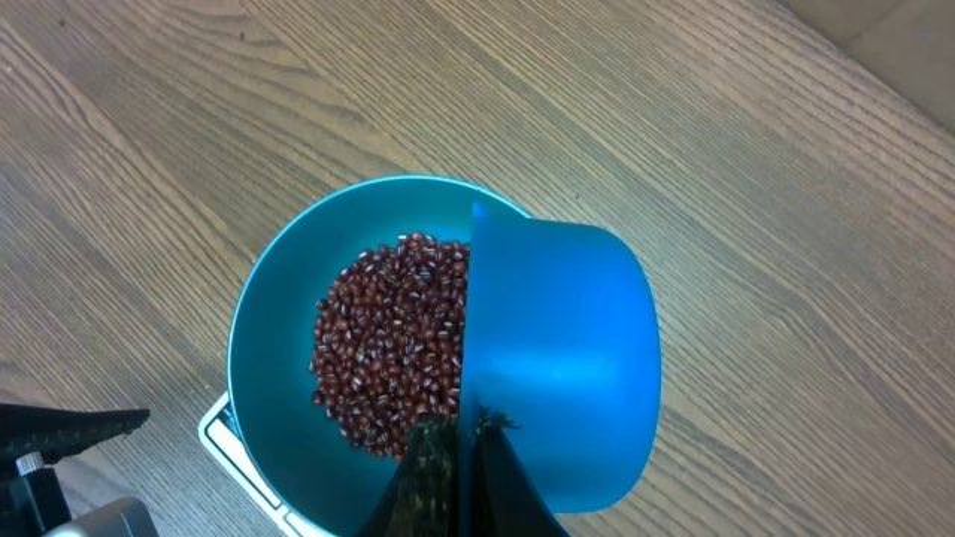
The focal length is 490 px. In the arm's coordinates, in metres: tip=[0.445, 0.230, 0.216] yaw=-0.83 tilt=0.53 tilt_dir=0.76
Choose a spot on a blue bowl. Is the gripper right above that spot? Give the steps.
Blue bowl: pixel (261, 358)
Going straight down, the gripper lands at: (477, 355)
Offset right in the picture: about -0.106 m
Offset up in the picture: about 0.004 m
Picture right, in the arm's axes = (cos(yaw), sin(yaw)) = (cos(-0.83), sin(-0.83)) = (0.675, -0.738)
Picture up, in the arm's axes = (-sin(yaw), cos(yaw)) = (0.738, 0.675)
Move = offset right * picture right + offset up * picture up = -0.106 * (0.675, -0.738) + 0.004 * (0.738, 0.675) = (-0.069, 0.081) m
Goal = tip + move = (0.445, 0.230) + (-0.069, 0.081) = (0.376, 0.311) m
Distance to move = sqrt((-0.069)^2 + 0.081^2) = 0.106 m
Lined up (within 0.02 m)? 0.106 >= 0.02, so no
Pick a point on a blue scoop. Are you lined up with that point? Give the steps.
Blue scoop: pixel (560, 358)
Going straight down, the gripper lands at: (477, 355)
Offset right in the picture: about 0.016 m
Offset up in the picture: about 0.018 m
Picture right, in the arm's axes = (cos(yaw), sin(yaw)) = (cos(-0.83), sin(-0.83)) = (0.675, -0.738)
Picture up, in the arm's axes = (-sin(yaw), cos(yaw)) = (0.738, 0.675)
Move = offset right * picture right + offset up * picture up = 0.016 * (0.675, -0.738) + 0.018 * (0.738, 0.675) = (0.024, 0.000) m
Goal = tip + move = (0.445, 0.230) + (0.024, 0.000) = (0.469, 0.230) m
Distance to move = sqrt(0.024^2 + 0.000^2) = 0.024 m
Lined up (within 0.02 m)? 0.024 >= 0.02, so no
